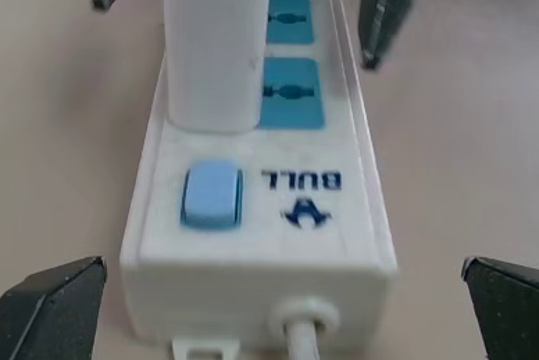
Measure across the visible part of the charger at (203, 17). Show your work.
True span ≈ 2.3 cm
Endpoints: (164, 17), (268, 17)
Span in the image = 268 − 164 = 104 px
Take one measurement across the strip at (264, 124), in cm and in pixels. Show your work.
True span ≈ 5.9 cm
Endpoints: (143, 149), (362, 105)
Span in the image = √((362 − 143)² + (149 − 105)²) = 223 px
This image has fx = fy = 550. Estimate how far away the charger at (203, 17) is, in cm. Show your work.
Distance = focal length × true span / span in the image = 550 × 2.3 / 104 = 12.2 cm
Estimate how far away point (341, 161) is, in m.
0.13
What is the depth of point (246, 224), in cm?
11.8
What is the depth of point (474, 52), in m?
0.22
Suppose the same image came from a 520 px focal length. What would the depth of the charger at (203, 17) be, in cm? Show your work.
Distance = focal length × true span / span in the image = 520 × 2.3 / 104 = 11.5 cm
